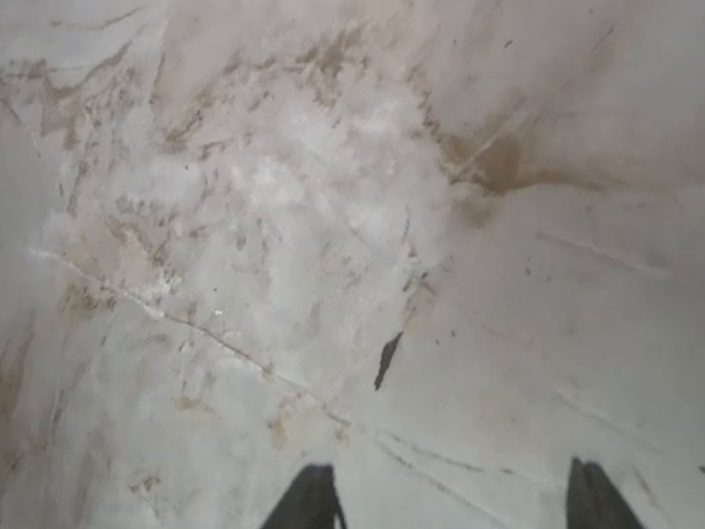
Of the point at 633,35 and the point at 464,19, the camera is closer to the point at 633,35.
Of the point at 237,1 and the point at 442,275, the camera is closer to the point at 442,275.
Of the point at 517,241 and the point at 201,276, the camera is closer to the point at 517,241.
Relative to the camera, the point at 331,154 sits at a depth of 170 millimeters.
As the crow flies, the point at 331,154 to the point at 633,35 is 88 millimeters.
